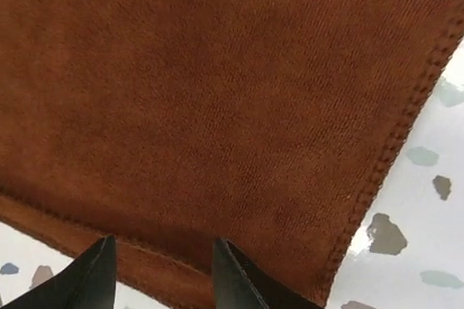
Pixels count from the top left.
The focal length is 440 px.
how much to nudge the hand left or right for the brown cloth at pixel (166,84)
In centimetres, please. right 0.1 cm
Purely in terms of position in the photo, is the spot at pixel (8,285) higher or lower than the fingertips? lower
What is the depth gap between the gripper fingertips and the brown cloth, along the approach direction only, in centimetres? 5.9 cm
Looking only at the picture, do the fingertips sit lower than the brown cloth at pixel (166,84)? yes
